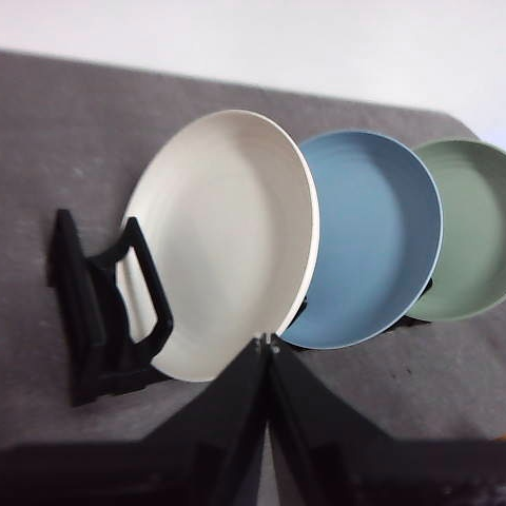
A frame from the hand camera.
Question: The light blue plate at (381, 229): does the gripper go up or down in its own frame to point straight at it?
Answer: down

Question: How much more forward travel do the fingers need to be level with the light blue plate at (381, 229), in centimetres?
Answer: 28.8

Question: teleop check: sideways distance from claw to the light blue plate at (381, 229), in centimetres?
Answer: 10.1 right

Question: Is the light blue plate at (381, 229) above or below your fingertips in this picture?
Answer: above

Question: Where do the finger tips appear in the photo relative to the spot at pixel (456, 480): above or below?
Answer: above

